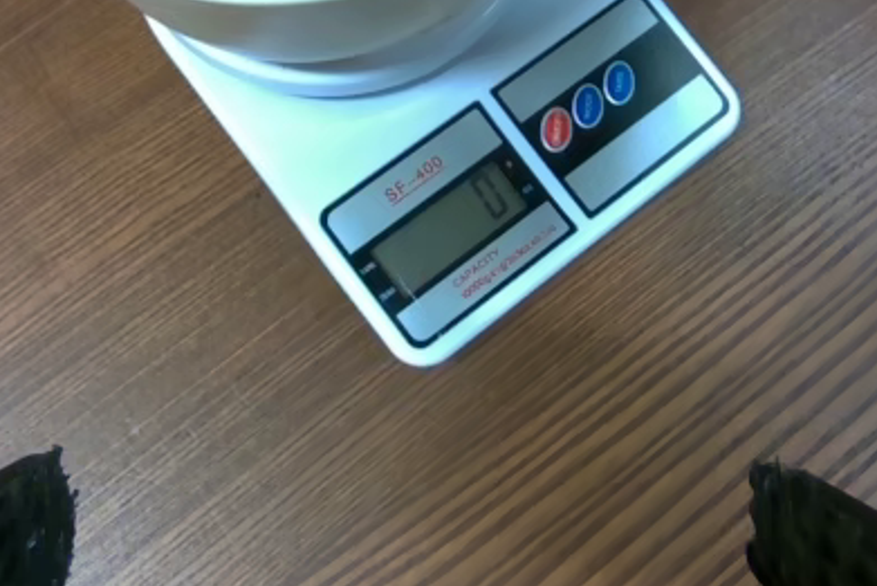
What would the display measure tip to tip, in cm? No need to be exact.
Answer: 5 cm.
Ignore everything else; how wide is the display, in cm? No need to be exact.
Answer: 2 cm.
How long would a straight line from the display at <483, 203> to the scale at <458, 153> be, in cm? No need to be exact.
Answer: 2 cm.
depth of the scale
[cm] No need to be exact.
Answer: 25 cm.
